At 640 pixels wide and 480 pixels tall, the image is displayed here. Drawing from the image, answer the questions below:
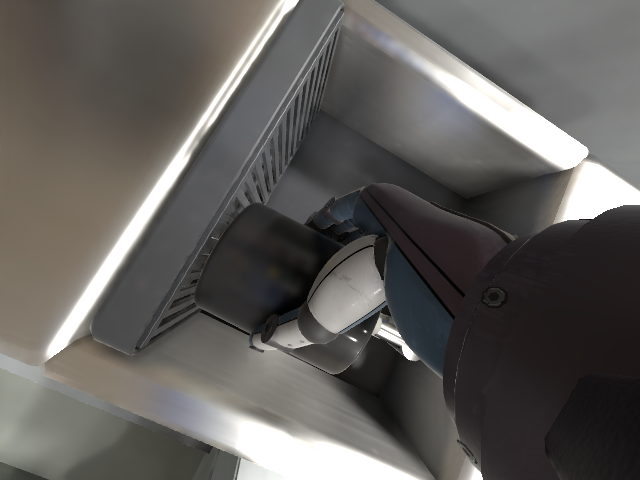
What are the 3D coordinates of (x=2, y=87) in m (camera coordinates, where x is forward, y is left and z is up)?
(0.122, 0.165, 0.079)

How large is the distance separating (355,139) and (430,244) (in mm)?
236

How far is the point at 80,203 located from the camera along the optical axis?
124mm

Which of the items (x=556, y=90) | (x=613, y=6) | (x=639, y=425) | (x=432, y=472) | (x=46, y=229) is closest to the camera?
(x=639, y=425)

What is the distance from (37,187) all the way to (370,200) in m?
0.169

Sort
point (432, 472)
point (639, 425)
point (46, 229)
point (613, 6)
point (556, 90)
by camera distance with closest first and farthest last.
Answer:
point (639, 425)
point (46, 229)
point (432, 472)
point (613, 6)
point (556, 90)

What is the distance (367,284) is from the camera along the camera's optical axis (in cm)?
7.6

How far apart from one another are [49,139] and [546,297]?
20.6 centimetres

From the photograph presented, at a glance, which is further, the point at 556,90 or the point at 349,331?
the point at 556,90

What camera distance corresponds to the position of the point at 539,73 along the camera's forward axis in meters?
0.261

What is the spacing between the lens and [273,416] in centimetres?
14.0

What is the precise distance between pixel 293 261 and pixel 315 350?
50 mm

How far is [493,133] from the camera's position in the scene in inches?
7.43

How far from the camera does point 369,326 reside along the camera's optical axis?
0.125 m

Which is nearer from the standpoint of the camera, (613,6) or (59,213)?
(59,213)

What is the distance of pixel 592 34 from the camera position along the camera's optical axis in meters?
0.216

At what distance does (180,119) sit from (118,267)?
0.090 m

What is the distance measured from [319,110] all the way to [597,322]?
10.57 inches

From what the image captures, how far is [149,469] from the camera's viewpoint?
1.625 ft

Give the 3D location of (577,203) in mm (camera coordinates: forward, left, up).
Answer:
(179, -196, 28)

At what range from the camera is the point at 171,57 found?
0.137 meters

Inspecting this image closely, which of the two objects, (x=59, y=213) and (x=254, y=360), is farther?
(x=254, y=360)

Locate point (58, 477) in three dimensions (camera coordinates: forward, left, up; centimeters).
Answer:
(46.9, 52.4, -47.6)
